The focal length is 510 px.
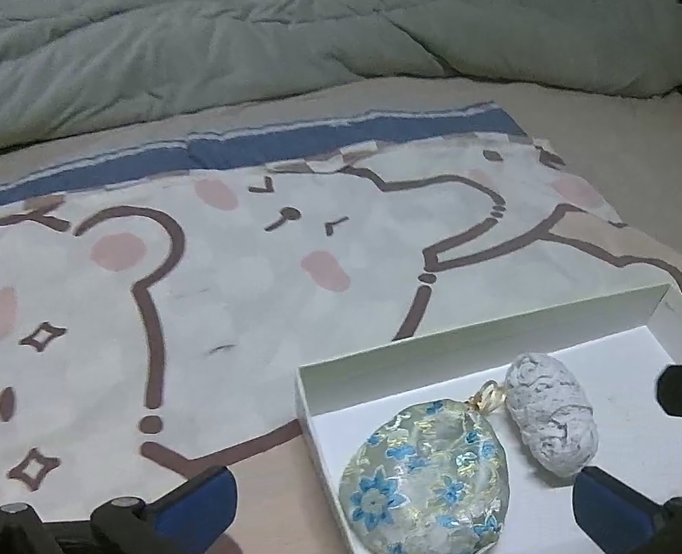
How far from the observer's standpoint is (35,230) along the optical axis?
38.7 centimetres

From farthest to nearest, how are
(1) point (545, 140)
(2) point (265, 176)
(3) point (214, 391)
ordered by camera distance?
1. (1) point (545, 140)
2. (2) point (265, 176)
3. (3) point (214, 391)

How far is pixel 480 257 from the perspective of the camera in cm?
42.7

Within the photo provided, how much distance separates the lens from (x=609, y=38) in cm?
82.9

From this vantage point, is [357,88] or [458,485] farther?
[357,88]

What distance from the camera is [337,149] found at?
1.749 ft

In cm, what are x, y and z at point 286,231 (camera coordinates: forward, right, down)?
(42.7, -4.5, -3.8)

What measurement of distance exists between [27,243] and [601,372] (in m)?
0.475

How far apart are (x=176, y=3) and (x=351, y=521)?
679 millimetres

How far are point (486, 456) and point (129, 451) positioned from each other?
20.4 centimetres

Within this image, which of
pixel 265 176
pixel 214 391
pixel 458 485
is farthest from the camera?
pixel 265 176

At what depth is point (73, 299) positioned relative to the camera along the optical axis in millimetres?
347

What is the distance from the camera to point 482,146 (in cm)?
55.2

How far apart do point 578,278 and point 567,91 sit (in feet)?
1.824

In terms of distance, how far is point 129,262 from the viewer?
14.93 inches

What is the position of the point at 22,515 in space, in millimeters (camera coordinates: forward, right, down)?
(79, -65, 43)

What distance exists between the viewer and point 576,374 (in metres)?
0.343

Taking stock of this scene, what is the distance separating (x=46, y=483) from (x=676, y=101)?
123.1cm

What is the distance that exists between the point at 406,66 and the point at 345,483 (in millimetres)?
630

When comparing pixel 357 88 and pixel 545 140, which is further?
pixel 357 88

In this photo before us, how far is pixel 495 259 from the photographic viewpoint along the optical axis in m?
0.427

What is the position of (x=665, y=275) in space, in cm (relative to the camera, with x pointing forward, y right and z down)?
(40.8, 29.9, -1.0)

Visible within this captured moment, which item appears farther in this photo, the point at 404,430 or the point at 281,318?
the point at 281,318
